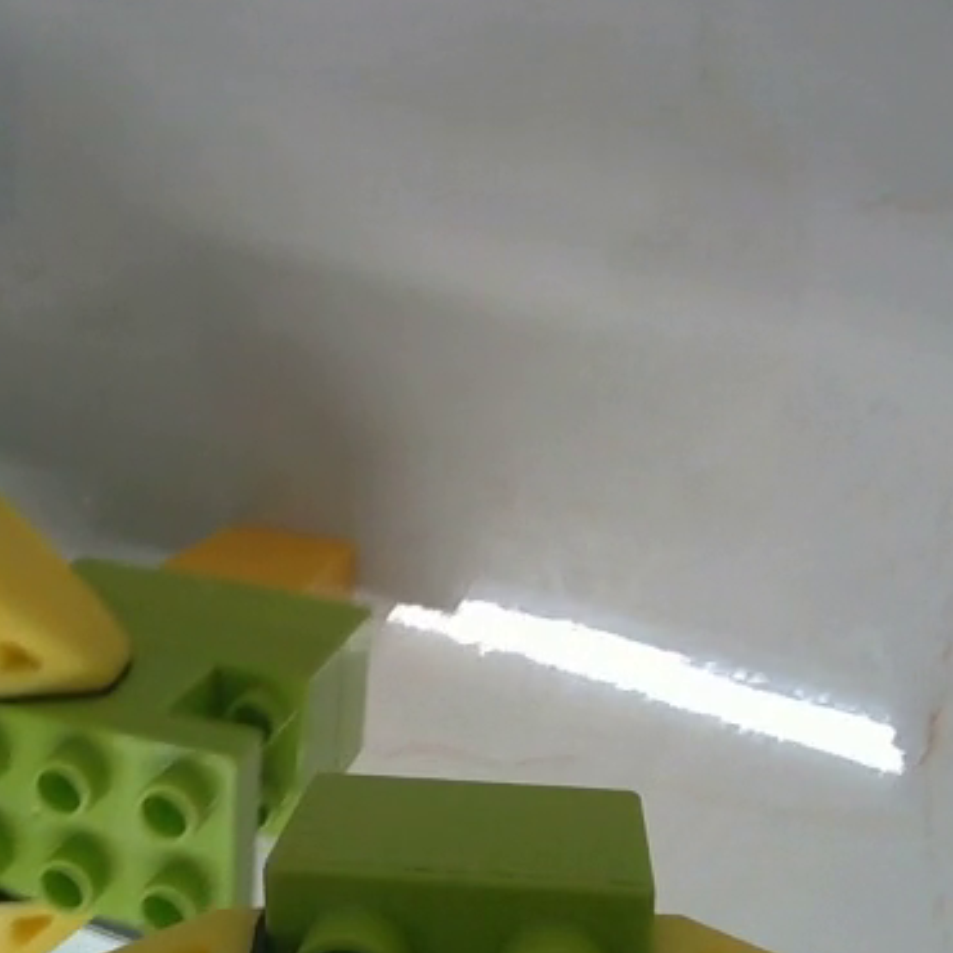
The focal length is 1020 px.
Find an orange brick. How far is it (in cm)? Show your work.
Location: (266, 557)
Edge pixels: (194, 545), (357, 569)
Apparent size = √((357 - 194)² + (569 - 545)²) = 165 px
Actual size ≈ 3.7 cm
Distance from the camera = focal length · actual size / apparent size = 1020 · 3.7 / 165 = 22.9 cm
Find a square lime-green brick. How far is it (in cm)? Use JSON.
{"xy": [457, 871], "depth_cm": 8.1}
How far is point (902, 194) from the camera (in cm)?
18.4
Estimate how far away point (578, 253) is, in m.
0.202
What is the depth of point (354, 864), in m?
0.082
